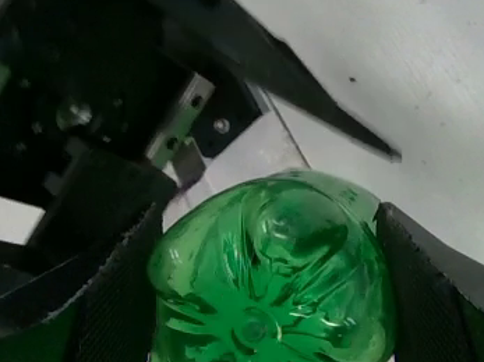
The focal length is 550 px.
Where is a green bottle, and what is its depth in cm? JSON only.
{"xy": [275, 307], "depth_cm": 11.6}
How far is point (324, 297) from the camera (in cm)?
11.5
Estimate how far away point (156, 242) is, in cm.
13.1
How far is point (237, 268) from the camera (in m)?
0.12
